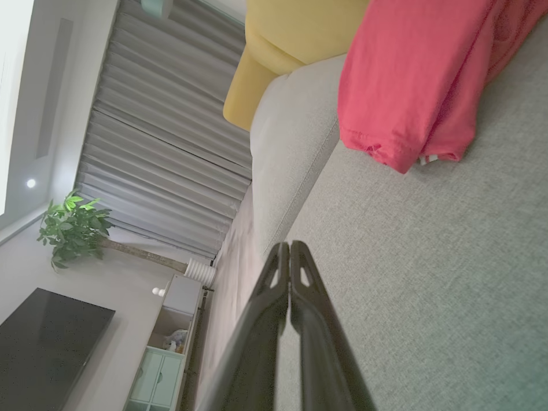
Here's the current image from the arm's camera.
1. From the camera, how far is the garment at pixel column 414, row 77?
7.7 inches
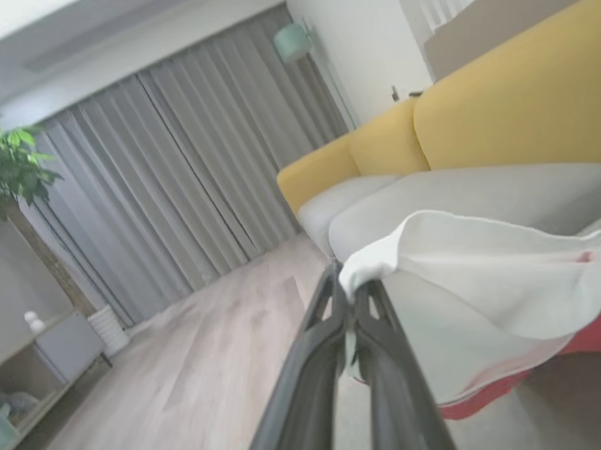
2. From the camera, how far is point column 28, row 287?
113.2 inches
